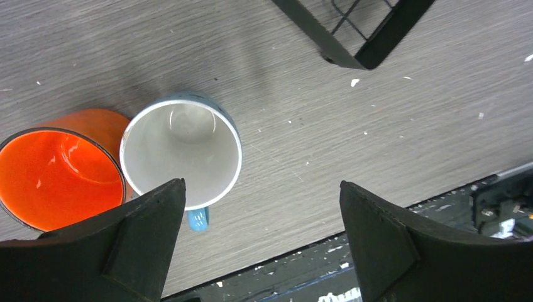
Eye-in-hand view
- If you subtract the horizontal image position of the orange cup at x=63, y=184 from that of the light blue cup at x=180, y=144, measured from the left edge, is the result positive? Return JSON.
- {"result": "yes"}
- Which direction in the camera image, right or left, would you advise sending the gripper so it ends up farther from the orange cup at x=63, y=184? Return JSON.
- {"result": "right"}
